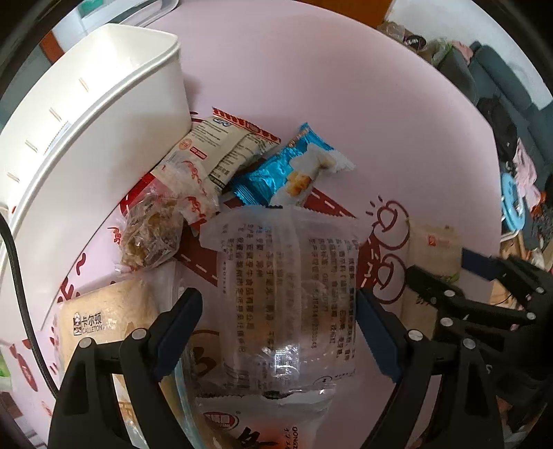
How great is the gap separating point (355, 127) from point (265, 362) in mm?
183

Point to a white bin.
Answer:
(104,104)

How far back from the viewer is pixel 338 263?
9.6 centimetres

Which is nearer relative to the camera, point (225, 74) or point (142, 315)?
point (142, 315)

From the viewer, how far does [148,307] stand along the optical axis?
104 mm

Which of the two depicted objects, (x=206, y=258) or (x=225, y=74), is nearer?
(x=206, y=258)

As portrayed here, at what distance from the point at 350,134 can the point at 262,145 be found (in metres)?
0.081

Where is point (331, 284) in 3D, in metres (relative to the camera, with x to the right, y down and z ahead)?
(0.026, 0.023, 0.093)

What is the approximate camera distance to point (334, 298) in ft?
0.301

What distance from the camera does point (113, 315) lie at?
0.094m

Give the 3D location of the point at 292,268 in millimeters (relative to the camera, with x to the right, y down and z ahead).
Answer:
(8, 15, 92)

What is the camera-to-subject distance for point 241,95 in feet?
0.506

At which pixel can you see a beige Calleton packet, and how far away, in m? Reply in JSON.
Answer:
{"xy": [104, 321], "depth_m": 0.091}

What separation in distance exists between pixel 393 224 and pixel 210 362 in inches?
6.38

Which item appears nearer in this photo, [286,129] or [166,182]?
[166,182]

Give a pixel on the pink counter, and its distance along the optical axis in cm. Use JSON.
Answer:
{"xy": [311, 69], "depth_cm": 16.9}

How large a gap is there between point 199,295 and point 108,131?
0.324 ft

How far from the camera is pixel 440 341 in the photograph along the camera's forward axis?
0.257ft

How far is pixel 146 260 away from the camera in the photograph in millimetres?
103

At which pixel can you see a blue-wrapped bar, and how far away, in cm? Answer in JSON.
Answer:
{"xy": [287, 169], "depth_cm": 12.1}

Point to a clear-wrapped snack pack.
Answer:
(280, 297)

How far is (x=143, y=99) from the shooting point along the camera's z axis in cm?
7.7
